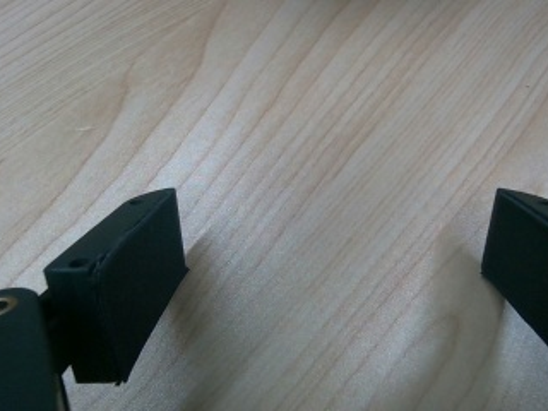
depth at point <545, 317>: 2.6 inches
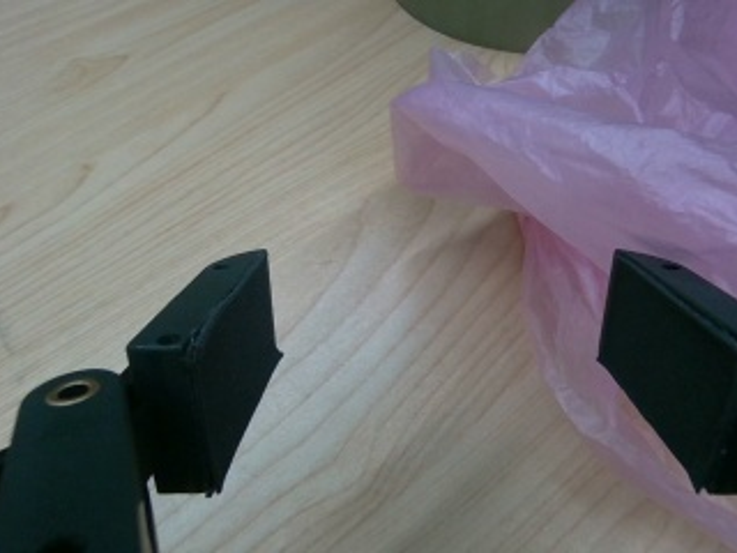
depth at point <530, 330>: 6.2 inches
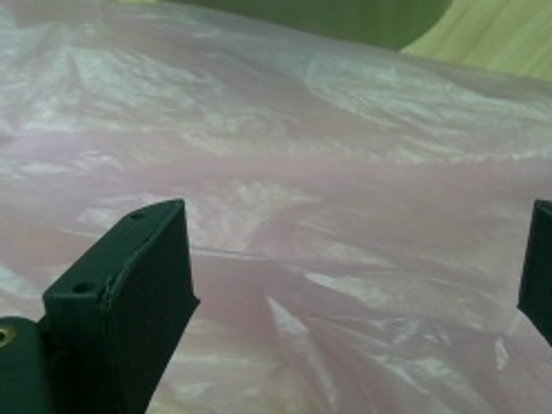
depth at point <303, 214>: 7.4 inches
